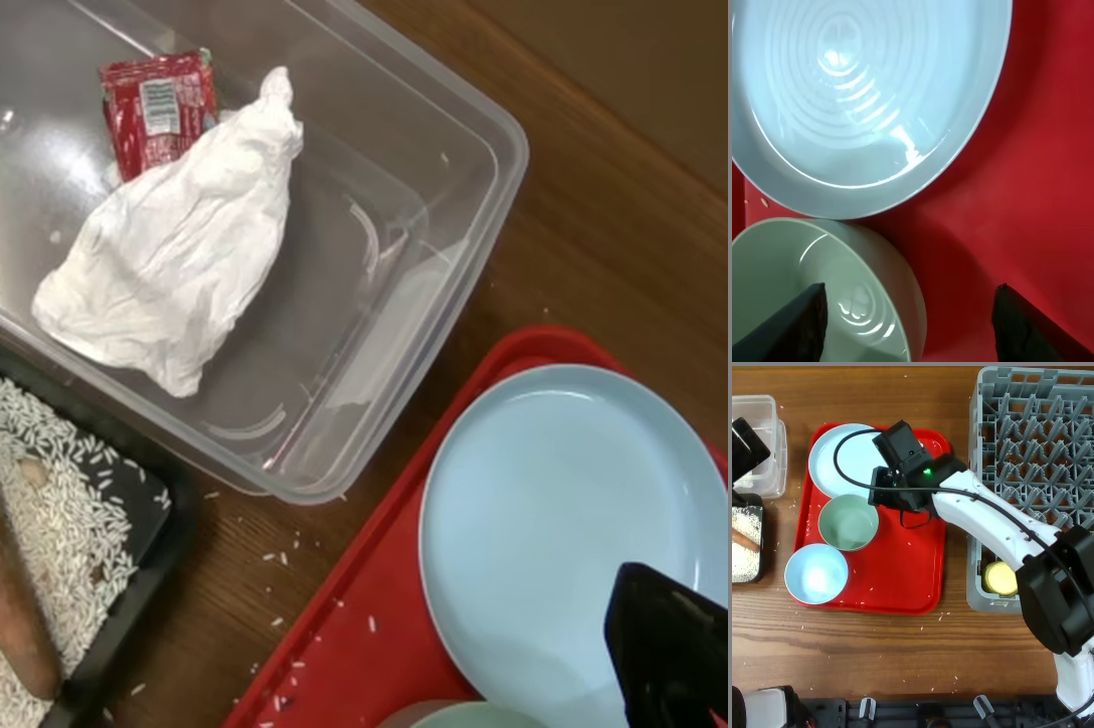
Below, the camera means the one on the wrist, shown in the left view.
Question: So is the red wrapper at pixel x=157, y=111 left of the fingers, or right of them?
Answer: left

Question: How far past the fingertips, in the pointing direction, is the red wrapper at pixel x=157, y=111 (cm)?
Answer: 26.8 centimeters

